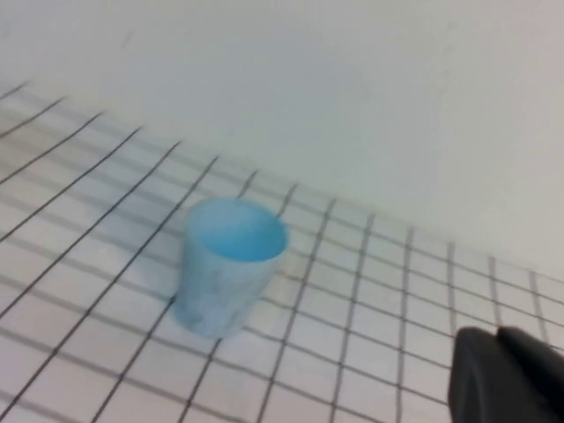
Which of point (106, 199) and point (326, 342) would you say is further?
point (106, 199)

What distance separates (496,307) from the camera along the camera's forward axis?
55.1 centimetres

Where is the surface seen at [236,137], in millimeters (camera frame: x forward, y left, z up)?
(618, 50, 99)

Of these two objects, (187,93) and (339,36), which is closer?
(339,36)

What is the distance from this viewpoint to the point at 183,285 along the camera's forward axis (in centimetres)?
38.6

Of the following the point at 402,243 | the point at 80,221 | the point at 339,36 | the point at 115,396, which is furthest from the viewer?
the point at 402,243

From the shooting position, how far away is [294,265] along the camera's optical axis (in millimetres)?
512

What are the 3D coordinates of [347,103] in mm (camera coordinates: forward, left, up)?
(570, -72, 127)

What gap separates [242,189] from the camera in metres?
0.590

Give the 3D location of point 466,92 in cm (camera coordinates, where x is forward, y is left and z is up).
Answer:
(53.9, -18.7, 13.0)

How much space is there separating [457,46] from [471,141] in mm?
101

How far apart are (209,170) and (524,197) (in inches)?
13.68

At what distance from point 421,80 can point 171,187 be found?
277 millimetres

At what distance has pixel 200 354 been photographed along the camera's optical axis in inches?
15.58

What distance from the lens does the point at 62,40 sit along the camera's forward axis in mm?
598

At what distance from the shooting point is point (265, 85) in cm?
57.9

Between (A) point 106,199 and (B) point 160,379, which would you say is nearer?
(B) point 160,379

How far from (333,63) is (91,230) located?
0.951 ft

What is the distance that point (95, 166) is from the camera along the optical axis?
0.546 m

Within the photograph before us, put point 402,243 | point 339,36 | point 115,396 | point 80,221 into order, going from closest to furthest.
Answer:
point 115,396, point 80,221, point 339,36, point 402,243

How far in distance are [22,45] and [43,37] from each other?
0.031 m

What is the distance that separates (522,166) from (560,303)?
0.517ft

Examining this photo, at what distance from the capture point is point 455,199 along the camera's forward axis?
603 mm
